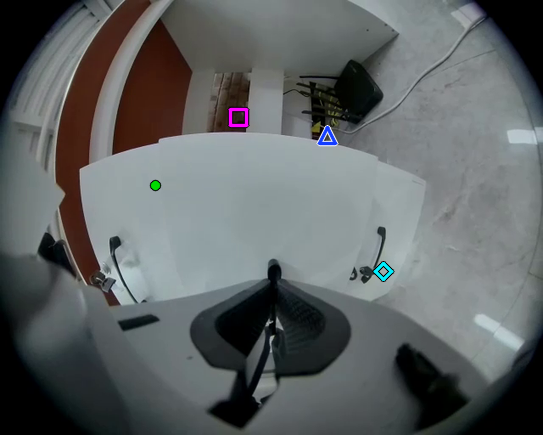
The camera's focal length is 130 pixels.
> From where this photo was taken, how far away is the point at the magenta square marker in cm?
61.2 cm
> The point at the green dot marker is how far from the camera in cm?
9.4 cm
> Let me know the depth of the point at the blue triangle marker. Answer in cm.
62.1 cm
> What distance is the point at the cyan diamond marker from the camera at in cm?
23.0 cm
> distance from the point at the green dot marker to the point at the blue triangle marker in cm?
79.5 cm
